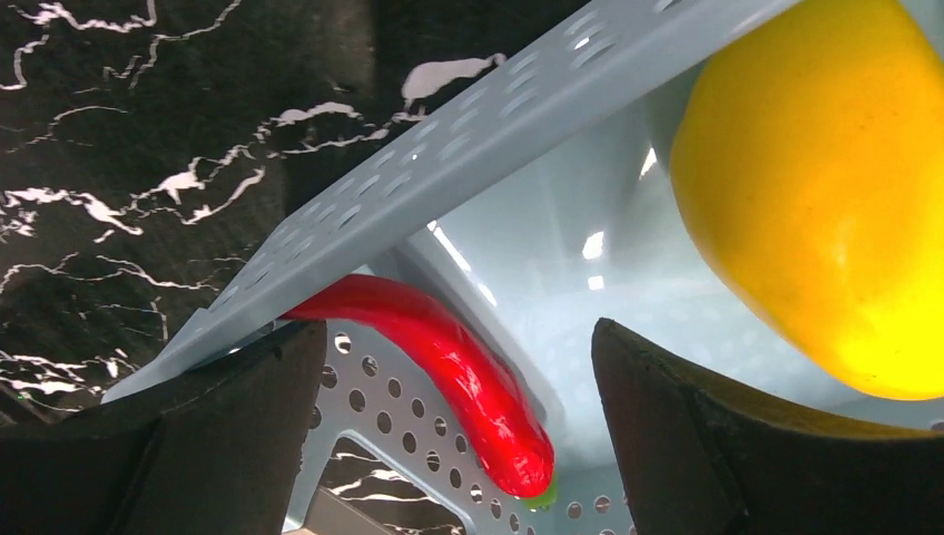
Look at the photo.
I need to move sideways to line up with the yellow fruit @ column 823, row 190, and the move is 3.0 inches to the right.
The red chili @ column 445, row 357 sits 6.4 inches from the camera.
